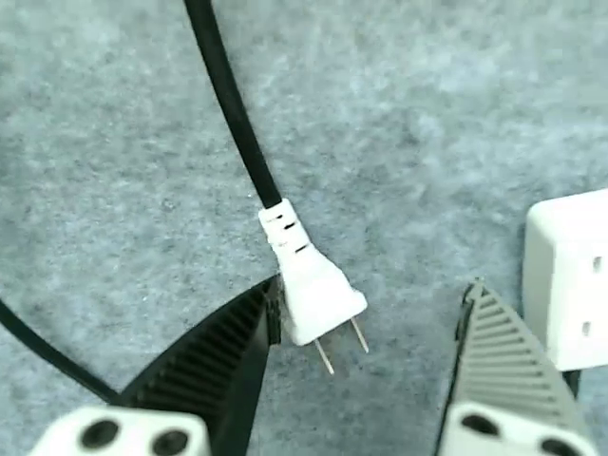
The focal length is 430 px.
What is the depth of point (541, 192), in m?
0.12
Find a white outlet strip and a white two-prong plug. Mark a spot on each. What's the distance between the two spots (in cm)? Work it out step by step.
White outlet strip: pixel (570, 279), depth ≈ 10.6 cm
White two-prong plug: pixel (313, 295), depth ≈ 12.1 cm
Difference across the image ≈ 6.3 cm
Depth difference = 12.1 - 10.6 = 1.5 cm
Distance = sqrt(difference across the image^2 + depth difference^2) = sqrt(6.3^2 + 1.5^2) = 6.5 cm
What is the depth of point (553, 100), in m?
0.11
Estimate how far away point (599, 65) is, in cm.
10.5
